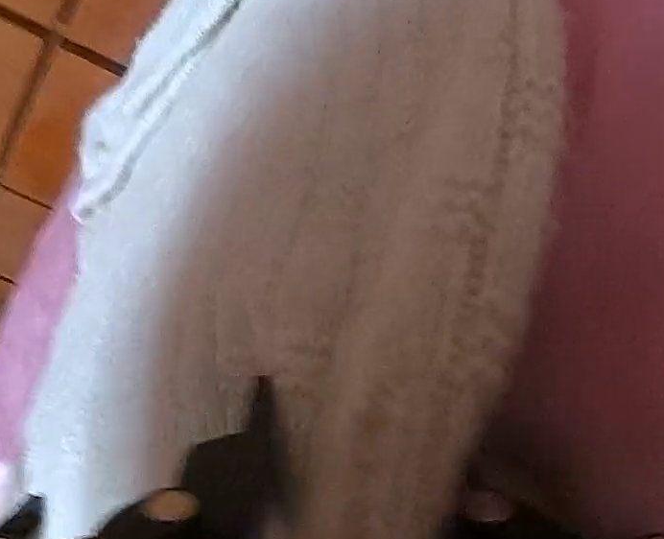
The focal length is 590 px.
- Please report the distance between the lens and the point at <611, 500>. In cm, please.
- 8.2 cm
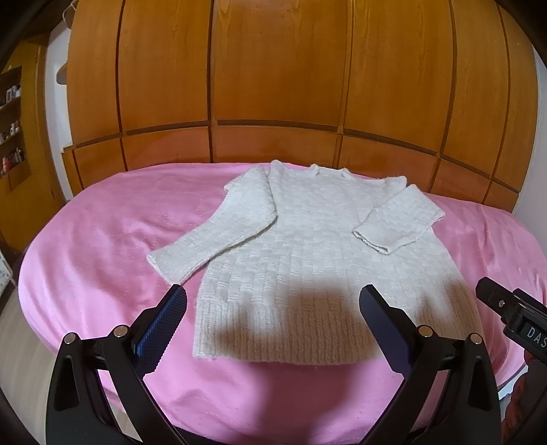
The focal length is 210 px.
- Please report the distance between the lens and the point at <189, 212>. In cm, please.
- 42.6 cm
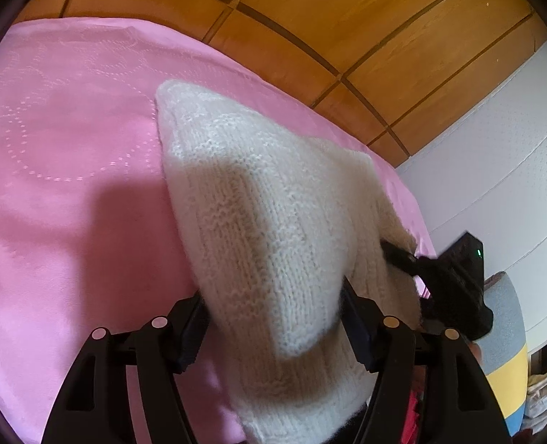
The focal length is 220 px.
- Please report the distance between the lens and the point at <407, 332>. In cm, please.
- 6.4 cm
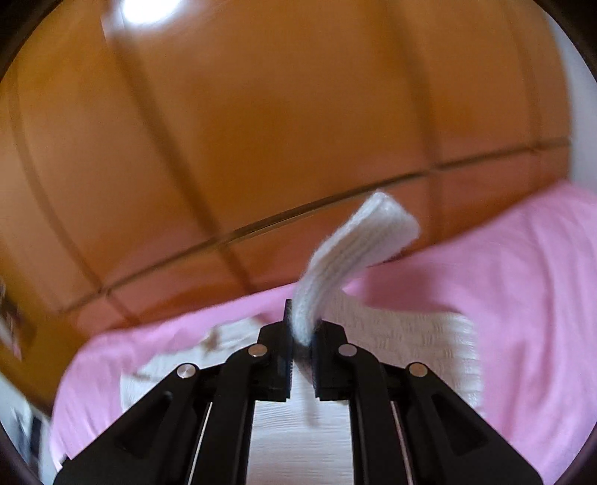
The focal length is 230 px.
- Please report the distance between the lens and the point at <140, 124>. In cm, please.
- 26.4 cm
